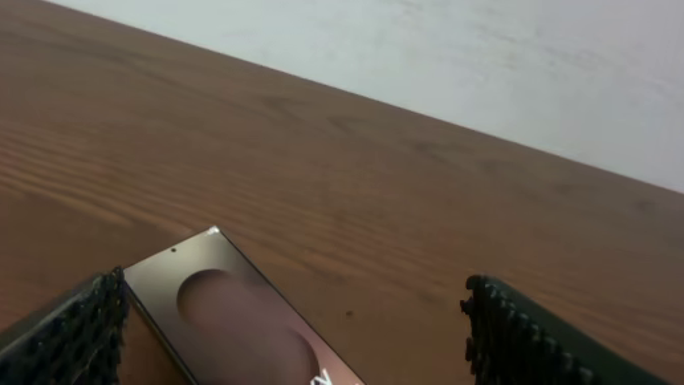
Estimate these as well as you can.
### Which way is the phone from the gripper, left or right?
Left.

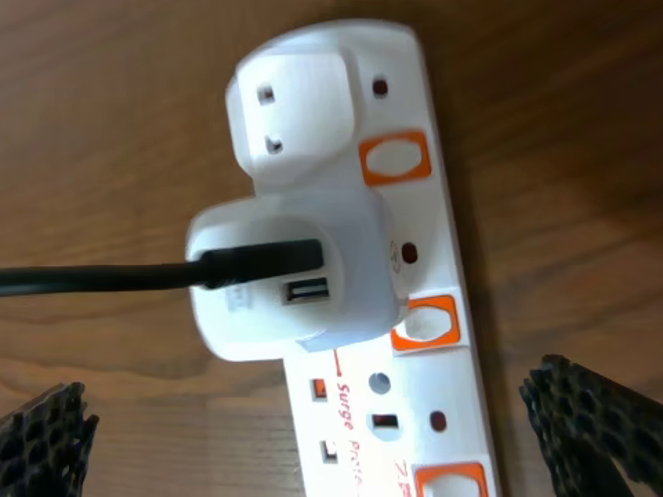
### Which way is the white adapter located at (329,308) from the gripper, left or right?
Right.

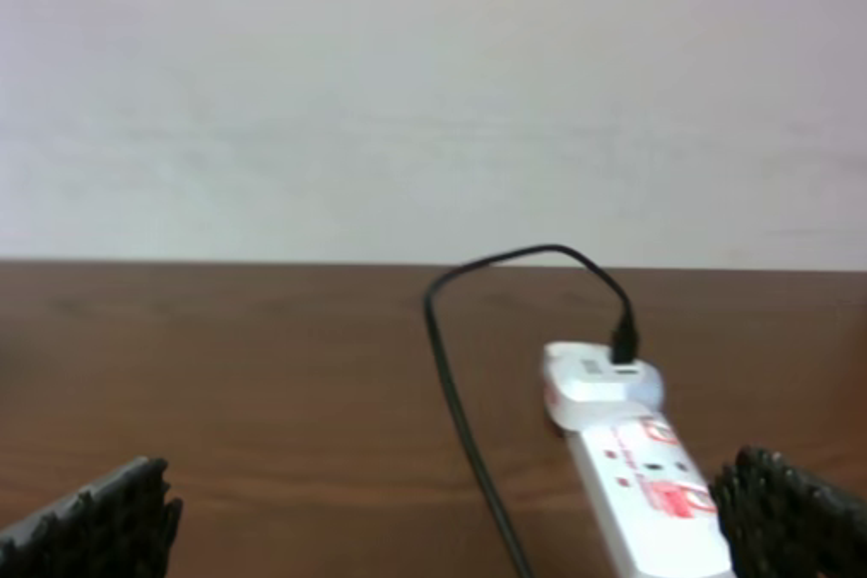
### Which way is the white adapter located at (645,484) from the gripper, left or right?
Right.

